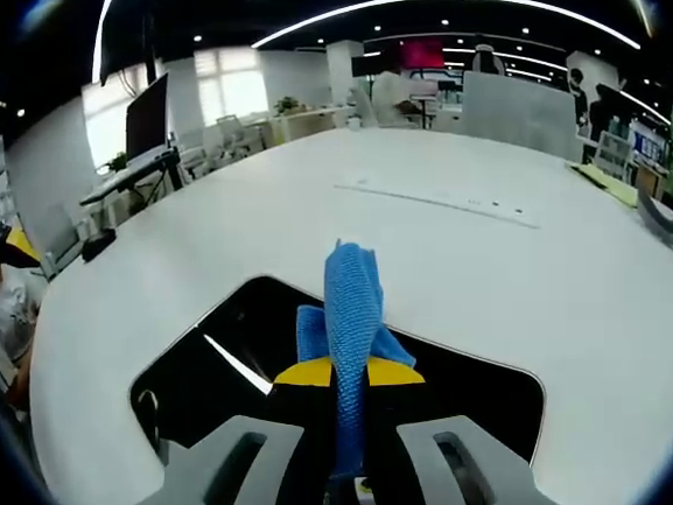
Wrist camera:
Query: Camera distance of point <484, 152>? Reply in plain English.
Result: Relative to the camera, point <484, 152> sits at a depth of 19.6 inches.
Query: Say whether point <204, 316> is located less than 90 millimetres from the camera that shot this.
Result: No.
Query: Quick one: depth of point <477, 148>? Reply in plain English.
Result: Point <477, 148> has a depth from the camera of 20.9 inches.
